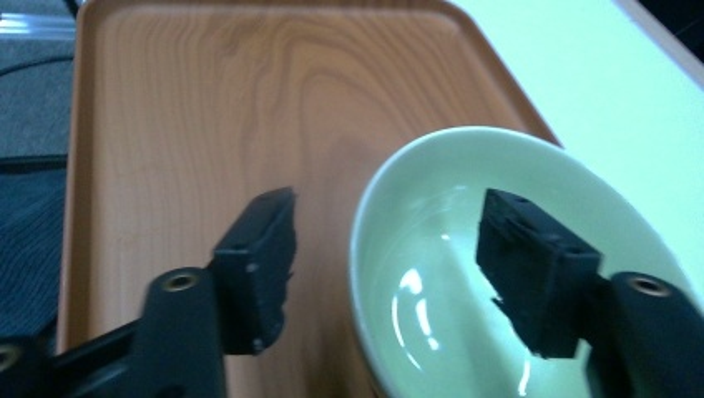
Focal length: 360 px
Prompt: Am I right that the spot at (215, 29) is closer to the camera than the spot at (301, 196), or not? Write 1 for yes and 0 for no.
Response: 0

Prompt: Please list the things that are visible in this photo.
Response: The photo shows a bowl, a brown wood-grain tray, a white surface, dark gripper fingers and some dark blue fabric-like material.

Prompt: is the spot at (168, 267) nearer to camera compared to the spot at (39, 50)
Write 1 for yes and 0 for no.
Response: 1

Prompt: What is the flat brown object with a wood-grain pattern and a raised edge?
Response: A tray.

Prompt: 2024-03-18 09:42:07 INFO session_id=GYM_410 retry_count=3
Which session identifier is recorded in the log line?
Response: GYM_410

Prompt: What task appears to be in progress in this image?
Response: The gripper appears to be grasping or releasing a bowl by its rim over a tray.

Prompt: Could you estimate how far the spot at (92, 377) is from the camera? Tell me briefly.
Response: It's roughly 2.5 inches from the lens.

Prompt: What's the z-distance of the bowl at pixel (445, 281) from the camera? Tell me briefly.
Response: That's 6.4 inches.

